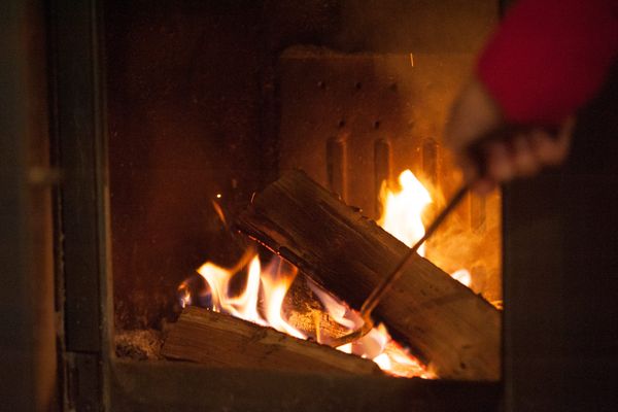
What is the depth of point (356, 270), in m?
2.388
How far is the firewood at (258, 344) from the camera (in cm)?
235.8
